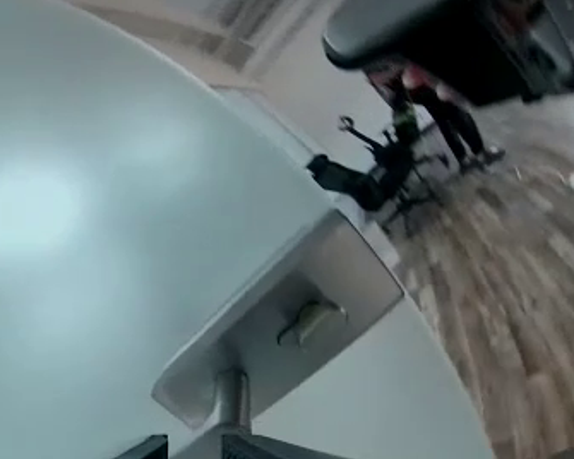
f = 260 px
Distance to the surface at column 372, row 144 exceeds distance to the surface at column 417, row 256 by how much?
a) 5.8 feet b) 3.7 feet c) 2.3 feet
b)
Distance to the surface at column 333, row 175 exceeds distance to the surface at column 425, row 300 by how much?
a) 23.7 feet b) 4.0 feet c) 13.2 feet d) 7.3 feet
b)
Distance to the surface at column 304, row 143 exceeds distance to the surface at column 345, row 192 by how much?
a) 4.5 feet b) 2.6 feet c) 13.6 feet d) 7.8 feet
a)
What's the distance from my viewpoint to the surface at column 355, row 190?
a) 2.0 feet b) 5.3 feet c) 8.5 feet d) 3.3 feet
c)
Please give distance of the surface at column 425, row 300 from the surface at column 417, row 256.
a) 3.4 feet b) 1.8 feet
b)
